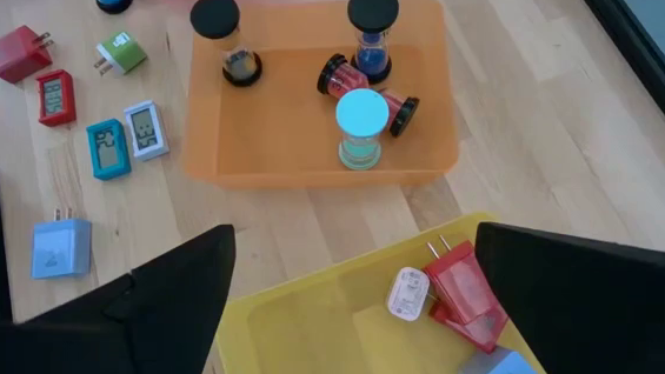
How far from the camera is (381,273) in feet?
1.24

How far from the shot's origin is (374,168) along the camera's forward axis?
0.41 metres

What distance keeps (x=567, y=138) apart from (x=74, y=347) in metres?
0.46

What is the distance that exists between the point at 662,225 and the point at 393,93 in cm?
29.1

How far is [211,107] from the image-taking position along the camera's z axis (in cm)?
41.5

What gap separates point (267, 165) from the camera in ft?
1.36

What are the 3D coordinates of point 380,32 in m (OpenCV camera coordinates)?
(0.043, -0.140, 0.343)

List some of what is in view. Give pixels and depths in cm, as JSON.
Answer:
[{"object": "white plug", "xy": [409, 294], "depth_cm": 32.9}, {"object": "orange tray", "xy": [301, 142], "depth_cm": 41.8}]

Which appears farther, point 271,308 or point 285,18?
point 285,18

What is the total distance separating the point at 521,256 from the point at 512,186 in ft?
1.11

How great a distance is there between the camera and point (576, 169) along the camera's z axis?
1.300 ft

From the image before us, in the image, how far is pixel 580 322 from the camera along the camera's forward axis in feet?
0.24

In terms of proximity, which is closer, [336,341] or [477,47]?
[336,341]

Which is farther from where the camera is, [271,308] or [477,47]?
[477,47]

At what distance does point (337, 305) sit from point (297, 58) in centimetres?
27.9

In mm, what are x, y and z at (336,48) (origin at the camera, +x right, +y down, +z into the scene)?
(4, -163, 446)

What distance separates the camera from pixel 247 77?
0.43 m

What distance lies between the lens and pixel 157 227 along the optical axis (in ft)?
1.32
